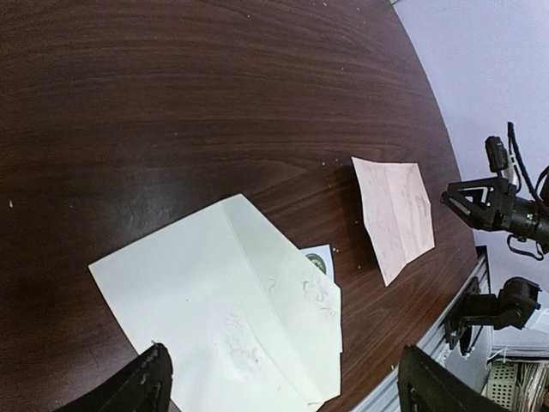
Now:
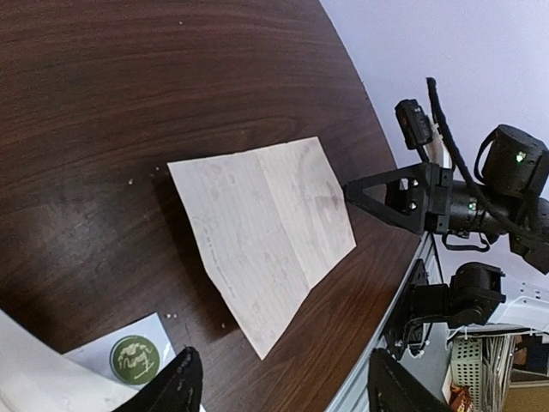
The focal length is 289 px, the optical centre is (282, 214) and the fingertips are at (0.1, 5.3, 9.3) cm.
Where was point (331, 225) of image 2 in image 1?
[421, 226]
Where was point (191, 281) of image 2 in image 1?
[348, 232]
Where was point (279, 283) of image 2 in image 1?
[393, 248]
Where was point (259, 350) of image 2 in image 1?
[385, 280]
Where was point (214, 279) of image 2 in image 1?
[368, 229]
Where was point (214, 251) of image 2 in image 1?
[368, 214]
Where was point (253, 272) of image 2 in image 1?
[383, 235]
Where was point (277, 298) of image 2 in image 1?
[393, 256]
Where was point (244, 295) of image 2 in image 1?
[379, 245]
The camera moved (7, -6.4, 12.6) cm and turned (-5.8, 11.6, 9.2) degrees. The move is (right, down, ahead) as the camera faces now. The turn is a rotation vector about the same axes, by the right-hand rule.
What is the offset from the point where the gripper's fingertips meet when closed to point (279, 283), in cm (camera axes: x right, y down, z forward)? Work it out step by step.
Match in image 1: (393, 248)
Lens distortion: small
Without the rotation = (393, 248) rotated by (5.8, -11.6, -9.2) degrees = (331, 205)
Parallax in y = 205 - 283 = -78 px
Pixels from centre = 205 - 214 = -9 px
Depth = (focal length * move down - pixels from centre * move ahead) / parallax = (289 * (-6.4) - (-9) * 12.6) / (-78) = (-1849.6 - (-113.4)) / (-78) = -1736.2 / (-78) = 22.3 cm
Right of the camera = (x - centre x) * depth / focal length = (279 - 282) * 22.3 / 289 = -0.2 cm
Down from the camera = (y - centre y) * depth / focal length = (283 - 214) * 22.3 / 289 = 5.3 cm
From the fingertips = (right, down, depth) - fingertips = (-0.2, 5.3, 22.3) - (0.1, 5.3, 9.3) = (-0.3, 0.0, 13.0) cm
Is that point where the fingertips would close? no
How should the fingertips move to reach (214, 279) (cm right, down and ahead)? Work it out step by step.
Match in image 1: (368, 229)
Lens distortion: too large to triangulate
Depth ~ 17.3 cm
Right of the camera ~ -4.2 cm
Down from the camera ~ 4.0 cm
From the fingertips = (right, down, depth) - fingertips = (-4.2, 4.0, 17.3) - (0.1, 5.3, 9.3) = (-4.3, -1.3, 8.0) cm
Is that point where the fingertips would close? no
